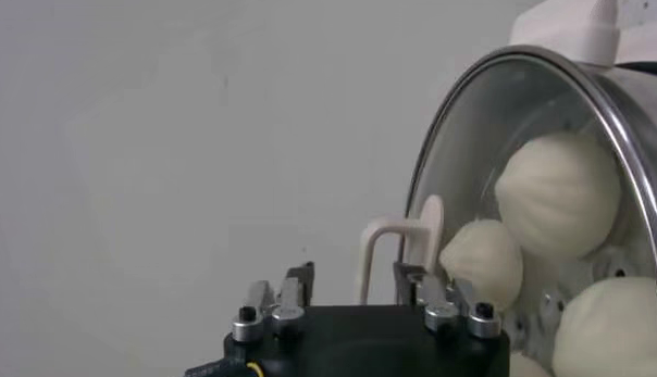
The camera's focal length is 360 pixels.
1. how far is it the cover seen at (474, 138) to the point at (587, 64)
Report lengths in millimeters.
132 mm
